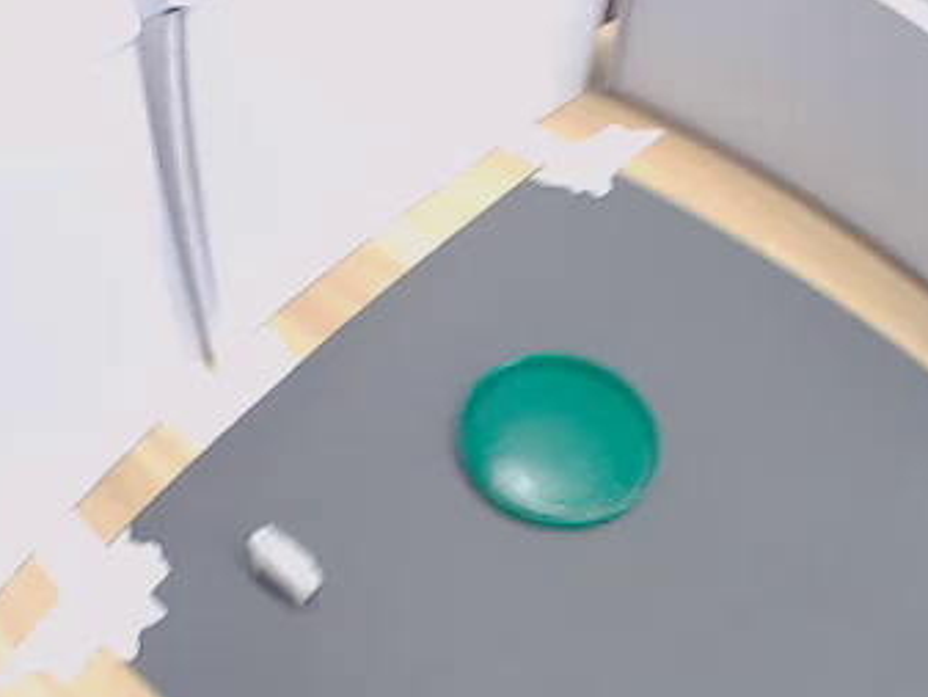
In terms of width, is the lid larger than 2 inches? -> Yep.
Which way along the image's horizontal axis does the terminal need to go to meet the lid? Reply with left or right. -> Right.
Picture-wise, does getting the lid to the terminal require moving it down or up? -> Down.
